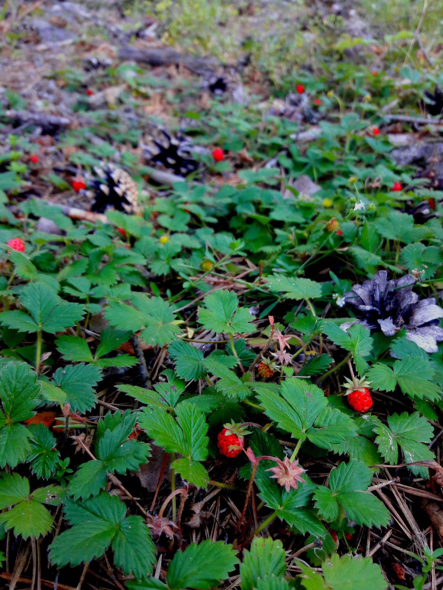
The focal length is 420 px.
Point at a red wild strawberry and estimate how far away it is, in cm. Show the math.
Position in the image: (358, 394)
Endpoints: (351, 373), (364, 412)
Apparent size = sqrt((364 - 351)^2 + (412 - 373)^2) = 41 px
Real size ≈ 1.8 cm
Depth = focal length * real size / apparent size = 420 * 1.8 / 41 = 18.4 cm
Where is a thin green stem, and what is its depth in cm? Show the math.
Position in the image: (173, 488)
Endpoints: (172, 452), (174, 521)
Apparent size = sqrt((174 - 172)^2 + (521 - 452)^2) = 69 px
Real size ≈ 2.7 cm
Depth = focal length * real size / apparent size = 420 * 2.7 / 69 = 16.4 cm
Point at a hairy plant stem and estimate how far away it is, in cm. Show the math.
Position in the image: (247, 495)
Endpoints: (235, 534), (257, 460)
Apparent size = sqrt((257 - 235)^2 + (534 - 460)^2) = 77 px
Real size ≈ 2.9 cm
Depth = focal length * real size / apparent size = 420 * 2.9 / 77 = 15.8 cm
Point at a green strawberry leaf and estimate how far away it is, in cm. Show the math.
Position in the image: (224, 313)
Endpoints: (203, 302), (254, 328)
Apparent size = sqrt((254 - 203)^2 + (328 - 302)^2) = 57 px
Real size ≈ 2.8 cm
Depth = focal length * real size / apparent size = 420 * 2.8 / 57 = 20.6 cm
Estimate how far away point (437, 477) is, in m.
0.18
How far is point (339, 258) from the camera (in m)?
0.27
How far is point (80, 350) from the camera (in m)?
0.21
